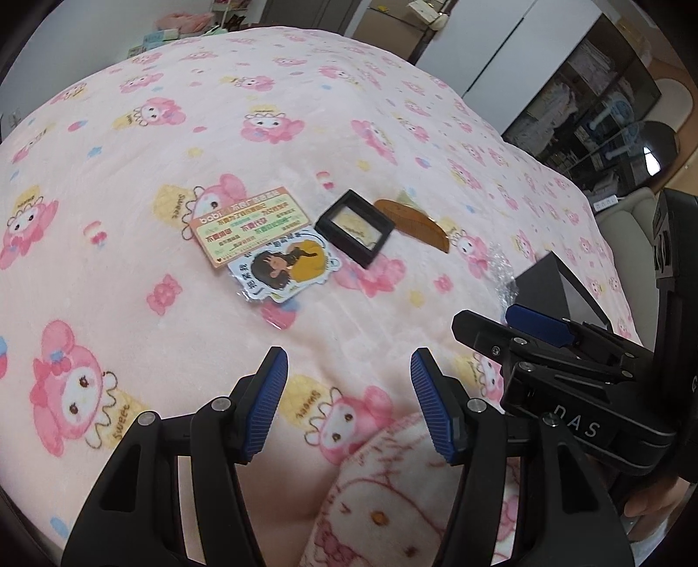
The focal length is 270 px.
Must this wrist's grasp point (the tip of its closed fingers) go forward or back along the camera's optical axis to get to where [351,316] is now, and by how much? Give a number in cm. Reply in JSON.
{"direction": "forward", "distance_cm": 10.2}

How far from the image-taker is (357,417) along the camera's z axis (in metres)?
0.193

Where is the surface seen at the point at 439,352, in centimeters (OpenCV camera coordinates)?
(9.3, 6.8, 25.5)

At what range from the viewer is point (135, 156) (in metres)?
0.188

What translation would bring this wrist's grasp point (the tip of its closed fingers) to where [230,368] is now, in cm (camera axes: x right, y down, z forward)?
(-8.2, 2.5, 4.2)

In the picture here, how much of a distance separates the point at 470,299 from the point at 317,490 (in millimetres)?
269

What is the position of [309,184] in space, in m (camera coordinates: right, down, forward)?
(-0.040, -0.110, 0.279)

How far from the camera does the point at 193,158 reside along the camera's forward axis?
0.724 ft

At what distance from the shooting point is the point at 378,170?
33.2 centimetres

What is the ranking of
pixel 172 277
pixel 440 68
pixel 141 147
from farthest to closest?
pixel 440 68 > pixel 141 147 > pixel 172 277

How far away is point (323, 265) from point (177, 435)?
0.640 feet

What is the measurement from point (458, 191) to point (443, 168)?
0.061m

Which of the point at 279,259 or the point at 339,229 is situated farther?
the point at 339,229

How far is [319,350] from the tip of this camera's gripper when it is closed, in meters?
0.080

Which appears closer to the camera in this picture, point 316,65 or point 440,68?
point 316,65

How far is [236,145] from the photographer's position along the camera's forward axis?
0.254m

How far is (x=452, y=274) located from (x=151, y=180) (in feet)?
1.154

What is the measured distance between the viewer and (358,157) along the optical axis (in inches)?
12.67

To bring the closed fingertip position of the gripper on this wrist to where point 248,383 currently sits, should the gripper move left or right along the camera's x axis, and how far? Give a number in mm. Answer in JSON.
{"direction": "left", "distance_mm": 35}

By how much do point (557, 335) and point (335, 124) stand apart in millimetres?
350

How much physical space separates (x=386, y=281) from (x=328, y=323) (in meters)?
0.081

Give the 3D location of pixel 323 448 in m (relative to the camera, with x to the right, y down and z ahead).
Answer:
(-0.017, 0.121, 0.172)

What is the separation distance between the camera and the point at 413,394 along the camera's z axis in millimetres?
219

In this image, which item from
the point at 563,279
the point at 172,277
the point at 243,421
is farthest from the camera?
the point at 563,279

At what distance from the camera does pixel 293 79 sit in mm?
364

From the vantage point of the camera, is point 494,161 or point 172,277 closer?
point 172,277

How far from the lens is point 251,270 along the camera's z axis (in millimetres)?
208
